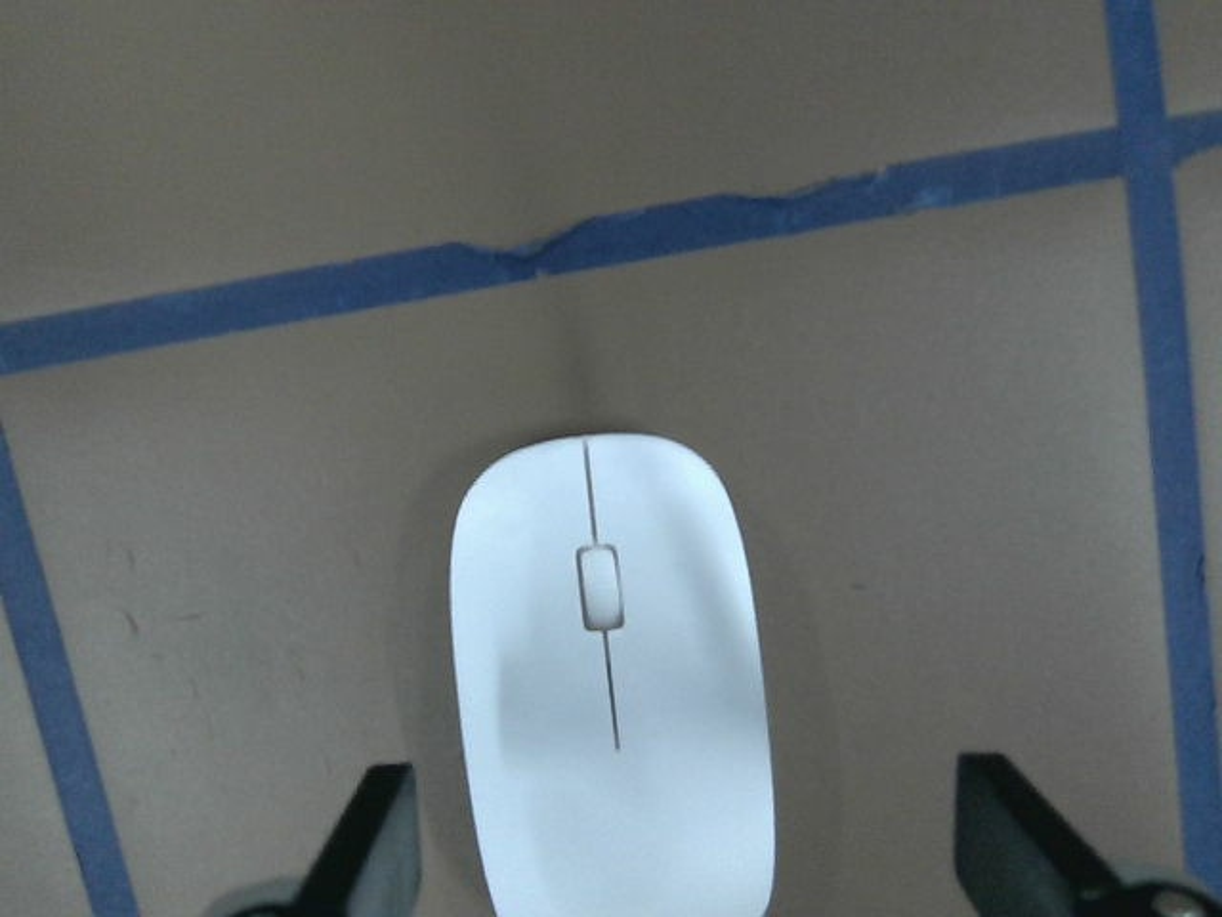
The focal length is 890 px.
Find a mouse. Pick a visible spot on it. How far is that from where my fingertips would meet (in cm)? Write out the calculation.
Where the fingertips would meet: at (680, 778), depth ≈ 16.0 cm
Mouse: at (608, 669), depth ≈ 16.8 cm
Forward = object depth − fingertip depth = 16.8 − 16.0 = 0.8 cm
Right of the fingertips ≈ -1.3 cm
Down from the fingertips ≈ -1.8 cm
Total distance = √(forward² + right² + down²) = √(0.8² + (-1.3)² + (-1.8)²) = 2.4 cm
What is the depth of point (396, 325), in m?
0.178
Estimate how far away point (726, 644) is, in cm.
16.8
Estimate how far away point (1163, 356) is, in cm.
18.4
